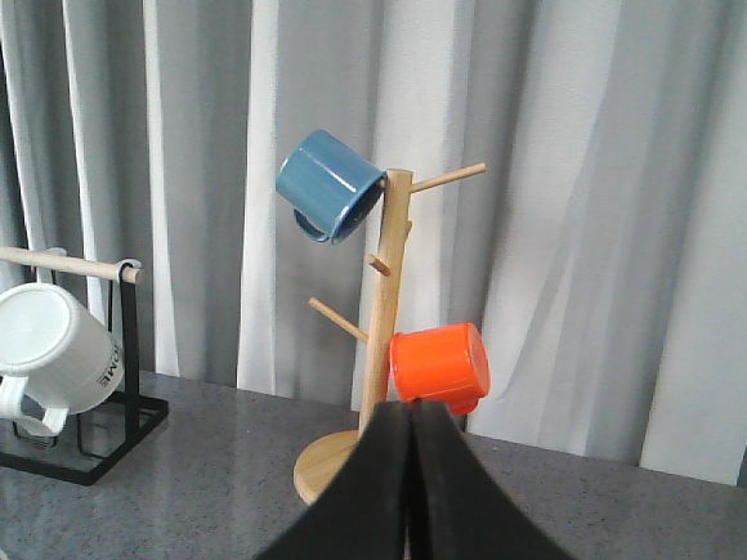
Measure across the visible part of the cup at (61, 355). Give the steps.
Actual size ≈ 11.9 cm
Endpoints: (61, 289), (61, 428)
Size in the image = 428 − 289 = 139 px
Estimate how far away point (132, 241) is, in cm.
72.2
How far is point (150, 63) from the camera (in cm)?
60.9
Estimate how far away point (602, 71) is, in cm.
54.6
